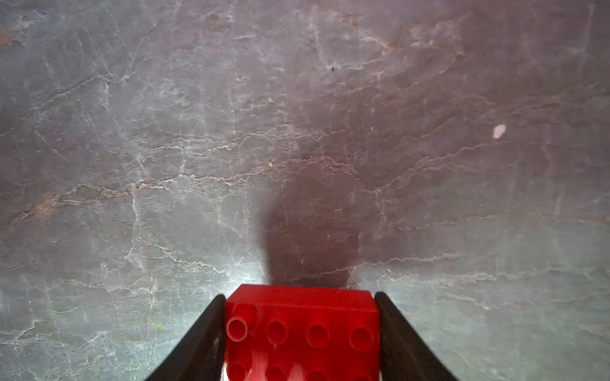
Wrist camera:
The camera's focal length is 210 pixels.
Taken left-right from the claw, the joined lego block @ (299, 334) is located 0.1 cm to the left.
